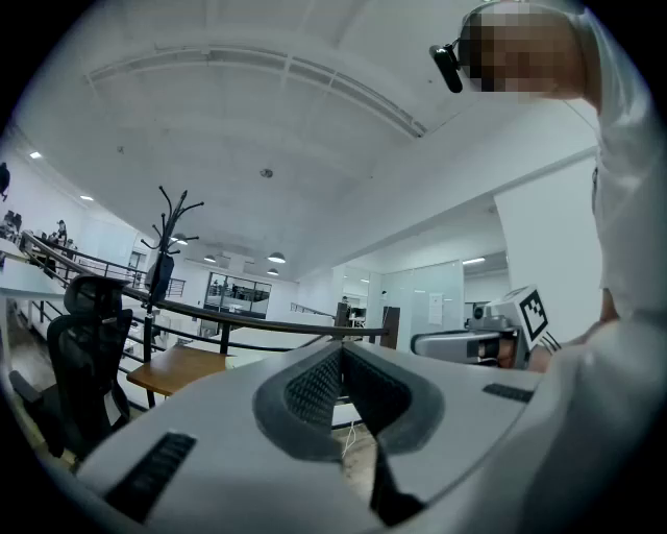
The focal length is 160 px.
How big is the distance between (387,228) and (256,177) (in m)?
3.007

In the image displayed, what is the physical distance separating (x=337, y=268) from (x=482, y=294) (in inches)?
172.21

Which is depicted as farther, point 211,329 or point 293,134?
point 211,329

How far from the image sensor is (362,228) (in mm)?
2631

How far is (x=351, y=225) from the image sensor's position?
303.2 cm

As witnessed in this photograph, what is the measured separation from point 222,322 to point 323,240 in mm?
3671

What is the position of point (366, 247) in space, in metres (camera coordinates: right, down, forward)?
(0.482, -0.297, 2.452)

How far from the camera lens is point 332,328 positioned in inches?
56.45

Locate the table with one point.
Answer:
[178,369]

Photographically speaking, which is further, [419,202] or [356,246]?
[356,246]

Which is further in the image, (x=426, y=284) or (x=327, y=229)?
(x=327, y=229)

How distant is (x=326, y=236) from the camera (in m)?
4.287

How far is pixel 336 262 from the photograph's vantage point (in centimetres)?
367.9

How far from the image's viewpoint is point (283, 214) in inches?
171.08

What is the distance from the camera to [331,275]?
4.420 meters

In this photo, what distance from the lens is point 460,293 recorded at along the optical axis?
2633 millimetres

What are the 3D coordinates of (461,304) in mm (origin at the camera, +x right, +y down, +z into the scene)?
(2441, 734, 2558)

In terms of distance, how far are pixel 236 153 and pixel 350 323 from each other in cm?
565.2
